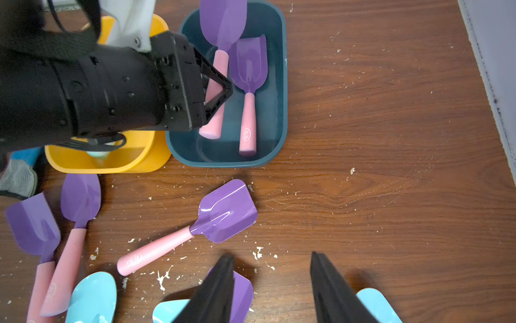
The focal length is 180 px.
Horizontally in the camera view, the space between the purple shovel located at [228, 213] and the pink handle located at [138, 258] lies on which side of the purple shovel located at [228, 213], left or right?
Answer:
left
Turn this picture upside down. Is the purple shovel located at [228, 213] then on the right or left of the pink handle located at [138, 258]?
Answer:
left
